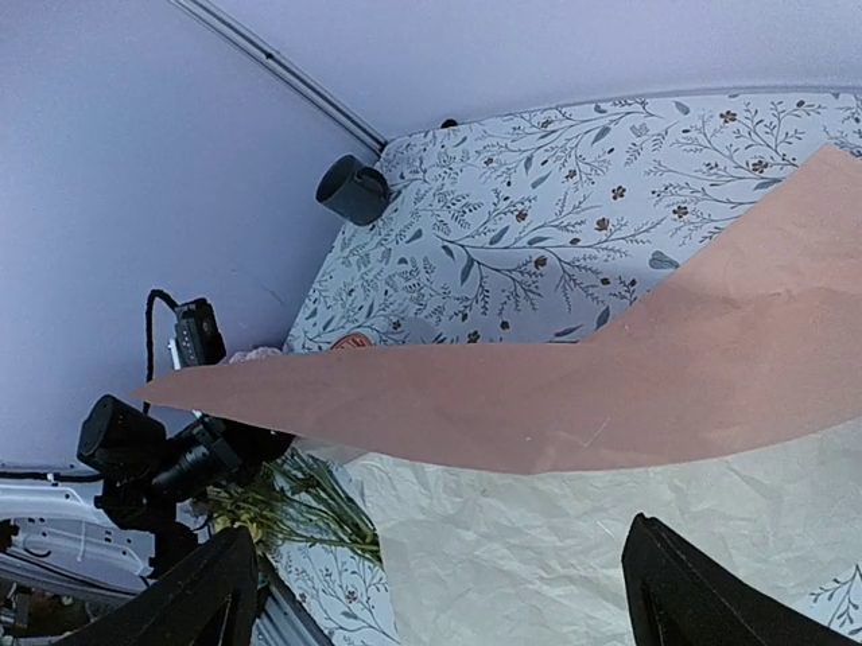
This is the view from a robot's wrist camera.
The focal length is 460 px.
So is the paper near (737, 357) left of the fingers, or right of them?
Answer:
right
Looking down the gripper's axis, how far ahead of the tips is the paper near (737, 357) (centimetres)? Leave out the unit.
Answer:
18.1
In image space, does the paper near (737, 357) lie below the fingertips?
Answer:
no
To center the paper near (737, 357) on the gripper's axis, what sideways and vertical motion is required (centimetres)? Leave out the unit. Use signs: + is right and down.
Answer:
[21.9, 5.6]
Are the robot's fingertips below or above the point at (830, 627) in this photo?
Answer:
above
